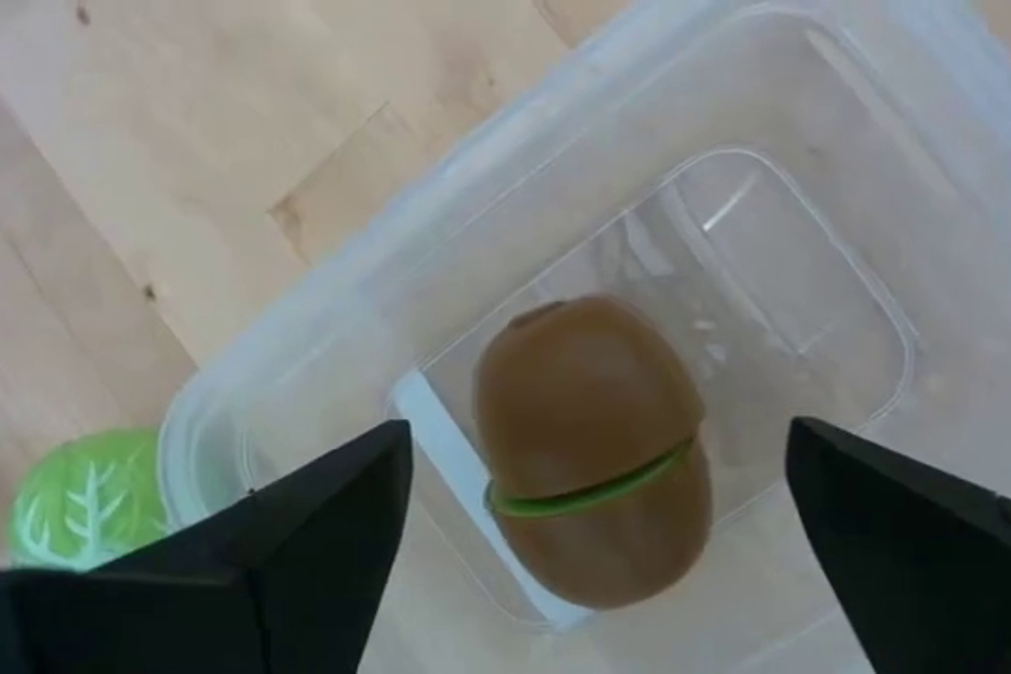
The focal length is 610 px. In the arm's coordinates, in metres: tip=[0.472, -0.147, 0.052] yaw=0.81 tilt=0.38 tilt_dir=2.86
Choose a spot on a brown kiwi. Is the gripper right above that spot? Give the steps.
Brown kiwi: pixel (592, 450)
Where the gripper would land: (601, 441)
Error right in the picture: about -0.002 m
Error up in the picture: about -0.002 m
Picture right, in the arm's axes = (cos(yaw), sin(yaw)) = (cos(0.81), sin(0.81)) = (0.689, 0.724)
Picture up, in the arm's axes = (-sin(yaw), cos(yaw)) = (-0.724, 0.689)
Move = error right * picture right + error up * picture up = -0.002 * (0.689, 0.724) + (-0.002) * (-0.724, 0.689) = (0.000, -0.003) m
Goal = tip + move = (0.472, -0.147) + (0.000, -0.003) = (0.472, -0.150) m
Distance to move = sqrt(0.000^2 + (-0.003)^2) = 0.003 m
Lined up (within 0.02 m)? 0.003 < 0.02, so yes
